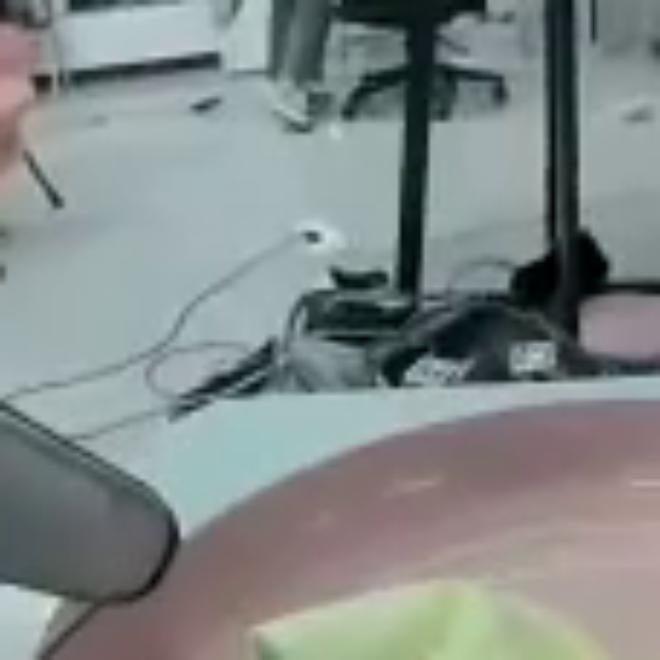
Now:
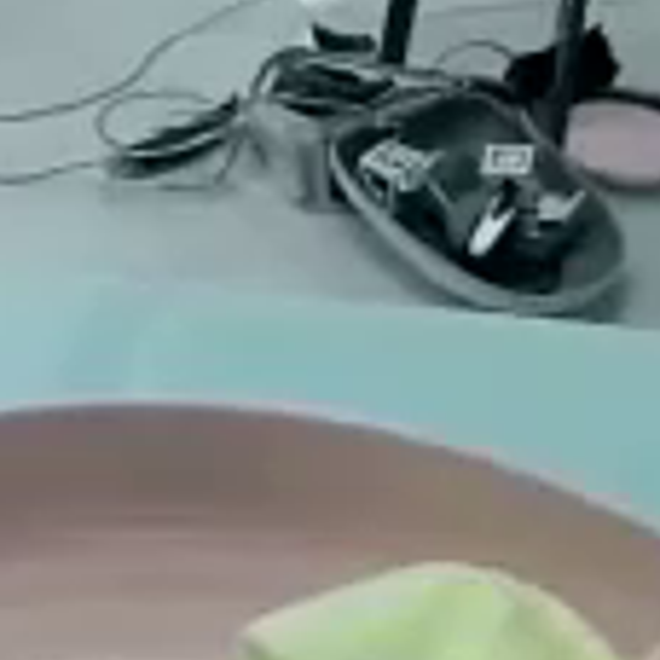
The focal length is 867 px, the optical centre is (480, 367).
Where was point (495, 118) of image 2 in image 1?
[513, 322]
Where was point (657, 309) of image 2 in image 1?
out of view
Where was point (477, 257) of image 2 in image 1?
hidden
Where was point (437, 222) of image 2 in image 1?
hidden
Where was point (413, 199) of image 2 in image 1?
hidden
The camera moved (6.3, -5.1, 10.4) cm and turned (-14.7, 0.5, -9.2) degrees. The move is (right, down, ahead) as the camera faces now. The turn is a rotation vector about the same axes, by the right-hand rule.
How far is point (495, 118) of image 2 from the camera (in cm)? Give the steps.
Match in image 1: (513, 322)
Lens distortion: small
With the camera's turn undone = (513, 322) rotated by (14.7, -0.5, 9.2) degrees = (532, 98)
Shift in x = 532 - 495 = 37 px
Pixels from centre = 532 - 480 = 52 px
Depth = (focal length × move right - pixels from centre × move ahead) / shift = (867 × 6.3 - 52 × 10.4) / 37 = (5462.1 - 540.8) / 37 = 4921.3 / 37 = 133.0 cm
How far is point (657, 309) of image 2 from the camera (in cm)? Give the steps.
Match in image 1: out of view, so can't triangulate
Estimated depth ≈ 125.7 cm
